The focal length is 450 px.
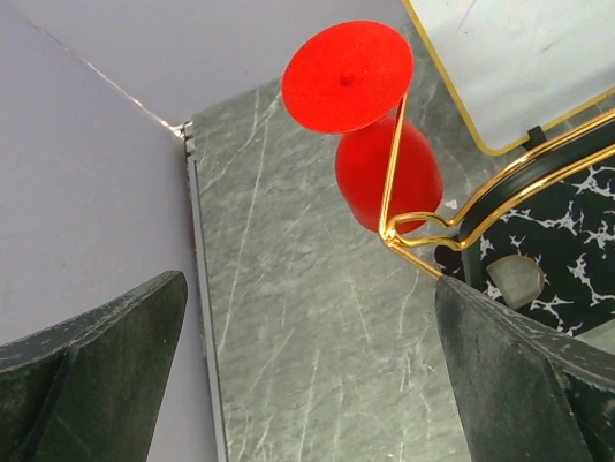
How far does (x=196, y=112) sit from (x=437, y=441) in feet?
1.820

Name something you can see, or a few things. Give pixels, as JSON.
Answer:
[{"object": "red wine glass", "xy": [416, 179]}]

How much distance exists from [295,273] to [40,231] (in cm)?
27.5

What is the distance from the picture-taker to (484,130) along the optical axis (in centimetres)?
47.6

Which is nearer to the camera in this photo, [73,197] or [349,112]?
[349,112]

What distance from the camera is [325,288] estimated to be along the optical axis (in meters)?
0.534

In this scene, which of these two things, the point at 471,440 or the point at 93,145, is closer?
the point at 471,440

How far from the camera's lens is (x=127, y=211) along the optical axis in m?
0.545

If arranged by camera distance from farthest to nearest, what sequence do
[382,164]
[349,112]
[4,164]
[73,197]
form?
[73,197] → [4,164] → [382,164] → [349,112]

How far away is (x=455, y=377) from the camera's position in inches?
4.96

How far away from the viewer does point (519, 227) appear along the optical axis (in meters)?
0.458

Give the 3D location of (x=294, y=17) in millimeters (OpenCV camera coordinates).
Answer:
(-17, -271, 569)

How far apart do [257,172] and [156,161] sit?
15.0 cm

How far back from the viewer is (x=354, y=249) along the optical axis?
21.11 inches

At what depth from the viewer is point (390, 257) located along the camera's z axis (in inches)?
20.34

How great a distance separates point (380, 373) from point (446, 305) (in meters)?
0.372

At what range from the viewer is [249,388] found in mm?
531

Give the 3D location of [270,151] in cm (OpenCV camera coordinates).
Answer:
(-5.1, -11.0, 62.4)
